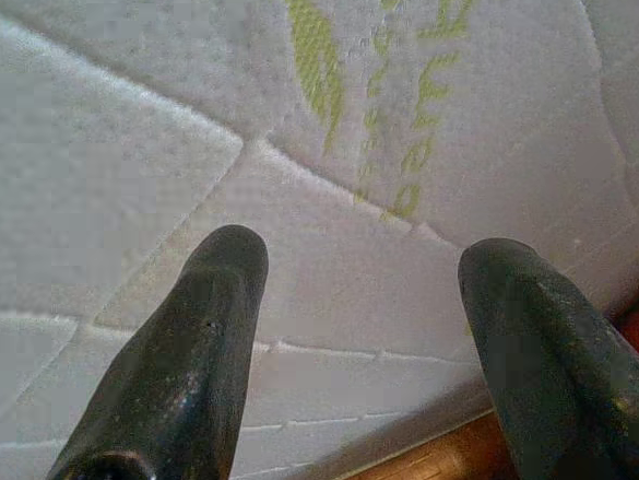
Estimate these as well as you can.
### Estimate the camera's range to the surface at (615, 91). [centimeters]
21.1cm

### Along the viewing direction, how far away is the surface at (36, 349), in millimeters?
198mm

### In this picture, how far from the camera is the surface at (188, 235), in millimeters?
178mm

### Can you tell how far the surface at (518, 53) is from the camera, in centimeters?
17.1cm

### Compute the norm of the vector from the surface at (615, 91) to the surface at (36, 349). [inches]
11.6in

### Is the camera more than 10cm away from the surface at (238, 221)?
yes

